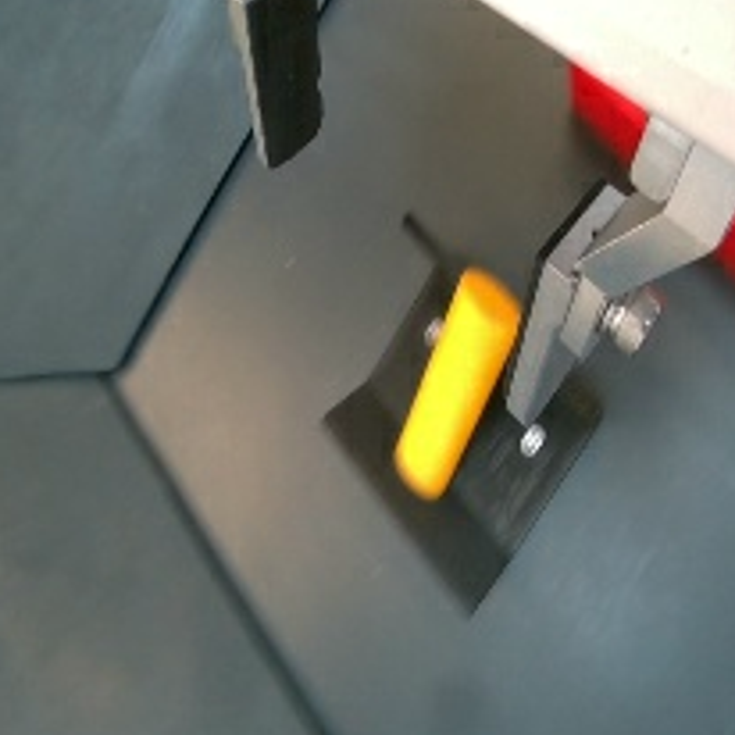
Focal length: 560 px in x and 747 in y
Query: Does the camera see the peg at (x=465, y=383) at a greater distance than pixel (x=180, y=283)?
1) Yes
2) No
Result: 2
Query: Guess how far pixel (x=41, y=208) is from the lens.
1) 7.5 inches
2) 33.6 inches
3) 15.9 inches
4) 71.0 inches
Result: 3
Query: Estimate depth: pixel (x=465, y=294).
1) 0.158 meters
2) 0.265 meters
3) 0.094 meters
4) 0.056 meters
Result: 2
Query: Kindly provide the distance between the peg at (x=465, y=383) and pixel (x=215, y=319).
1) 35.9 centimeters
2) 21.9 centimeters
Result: 2
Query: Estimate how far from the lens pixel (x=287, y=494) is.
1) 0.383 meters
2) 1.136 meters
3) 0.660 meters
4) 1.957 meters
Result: 1
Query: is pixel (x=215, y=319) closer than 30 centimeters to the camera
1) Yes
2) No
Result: 2
